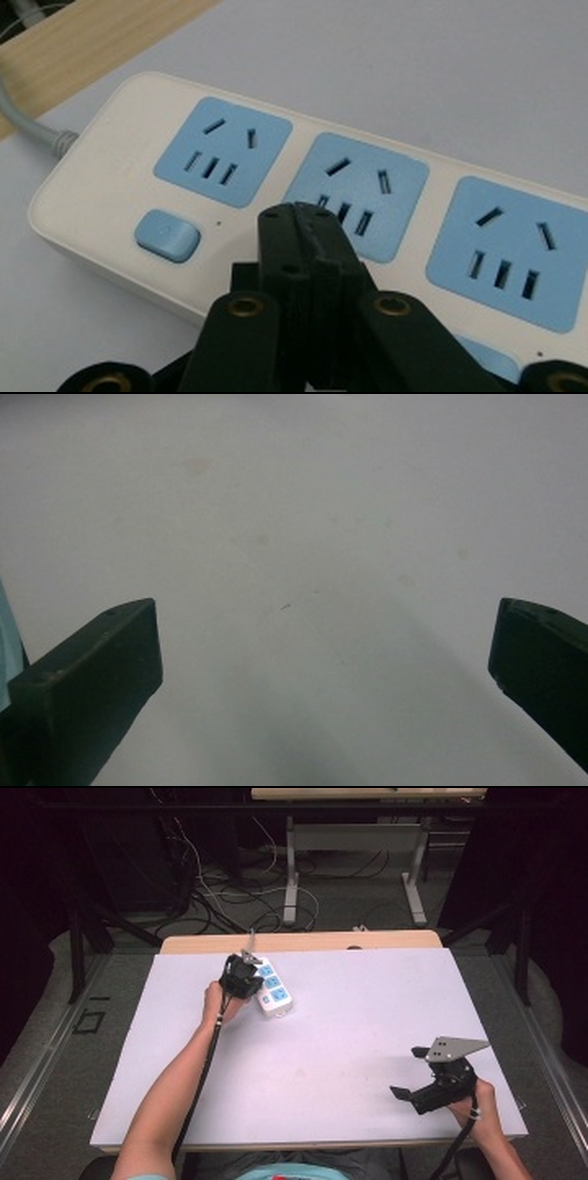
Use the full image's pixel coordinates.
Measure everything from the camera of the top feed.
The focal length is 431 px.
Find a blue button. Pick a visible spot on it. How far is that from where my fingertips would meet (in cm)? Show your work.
Where the fingertips would meet: at (301, 245), depth ≈ 11.2 cm
Blue button: at (169, 238), depth ≈ 11.9 cm
Ahead = object depth − fingertip depth = 11.9 − 11.2 = 0.7 cm
Right of the fingertips ≈ -3.6 cm
Down from the fingertips ≈ -0.2 cm
Total distance = √(ahead² + right² + down²) = √(0.7² + (-3.6)² + (-0.2)²) = 3.7 cm
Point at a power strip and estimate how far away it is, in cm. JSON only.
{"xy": [381, 236], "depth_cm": 11.3}
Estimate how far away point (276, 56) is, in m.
0.190
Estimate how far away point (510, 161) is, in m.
0.153
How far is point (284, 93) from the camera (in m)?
0.180
